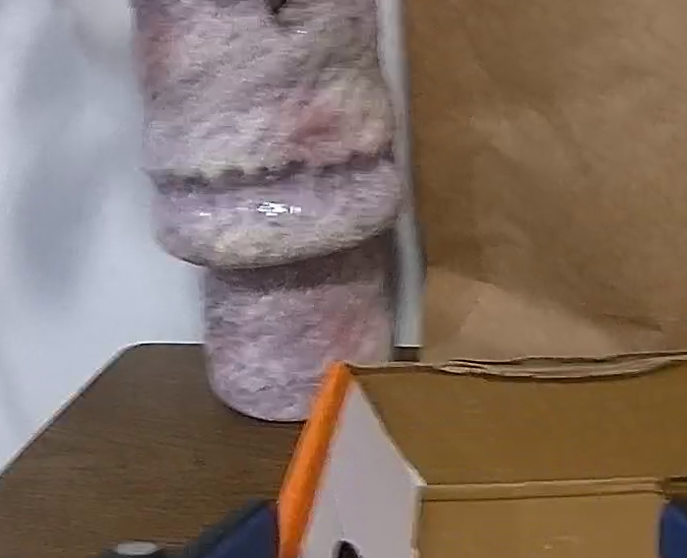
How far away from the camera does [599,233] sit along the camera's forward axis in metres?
0.36

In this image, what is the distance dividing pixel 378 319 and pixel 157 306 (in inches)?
8.06

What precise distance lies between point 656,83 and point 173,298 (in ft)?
1.17

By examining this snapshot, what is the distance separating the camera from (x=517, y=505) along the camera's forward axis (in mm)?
311

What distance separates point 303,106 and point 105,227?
0.26 m

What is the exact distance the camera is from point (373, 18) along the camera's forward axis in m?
0.35

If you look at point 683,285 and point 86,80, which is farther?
point 86,80

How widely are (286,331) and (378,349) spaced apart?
5.7 centimetres

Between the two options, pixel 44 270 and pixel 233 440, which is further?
pixel 44 270

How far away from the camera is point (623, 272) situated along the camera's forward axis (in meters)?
0.36

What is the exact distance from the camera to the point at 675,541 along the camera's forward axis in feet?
0.41

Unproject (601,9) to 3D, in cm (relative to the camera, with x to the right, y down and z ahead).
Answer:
(11.9, -13.1, 33.2)

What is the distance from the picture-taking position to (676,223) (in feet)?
1.12

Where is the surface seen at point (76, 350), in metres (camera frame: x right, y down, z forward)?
(-0.218, 0.054, 0.588)

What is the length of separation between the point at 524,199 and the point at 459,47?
85mm

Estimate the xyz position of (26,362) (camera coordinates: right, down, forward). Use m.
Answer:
(-0.275, 0.067, 0.611)

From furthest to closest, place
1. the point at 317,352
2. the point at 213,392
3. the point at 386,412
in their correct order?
the point at 213,392, the point at 317,352, the point at 386,412

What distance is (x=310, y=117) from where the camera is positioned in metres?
0.34

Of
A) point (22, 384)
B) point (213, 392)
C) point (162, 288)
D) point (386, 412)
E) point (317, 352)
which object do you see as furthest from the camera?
point (22, 384)

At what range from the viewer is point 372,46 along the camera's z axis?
35.4 cm

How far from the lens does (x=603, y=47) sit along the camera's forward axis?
337 mm

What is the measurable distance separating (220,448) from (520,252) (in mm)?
188
